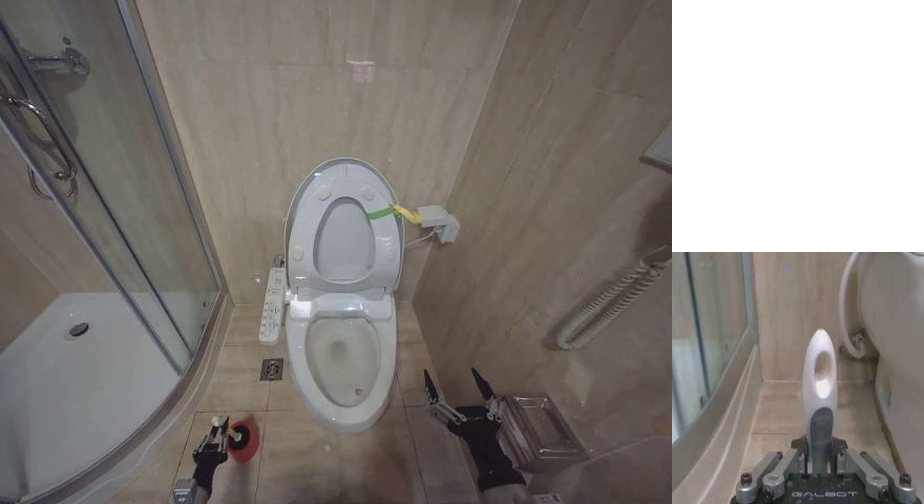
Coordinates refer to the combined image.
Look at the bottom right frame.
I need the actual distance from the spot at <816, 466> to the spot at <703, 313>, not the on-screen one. 43.3 cm
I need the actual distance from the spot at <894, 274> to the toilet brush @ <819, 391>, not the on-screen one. 40.1 cm
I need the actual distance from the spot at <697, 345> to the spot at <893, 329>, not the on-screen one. 41.4 cm
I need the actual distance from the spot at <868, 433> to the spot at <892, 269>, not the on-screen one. 41.5 cm
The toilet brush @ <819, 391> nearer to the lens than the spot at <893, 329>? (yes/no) yes
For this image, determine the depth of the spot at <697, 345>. 48.5 cm
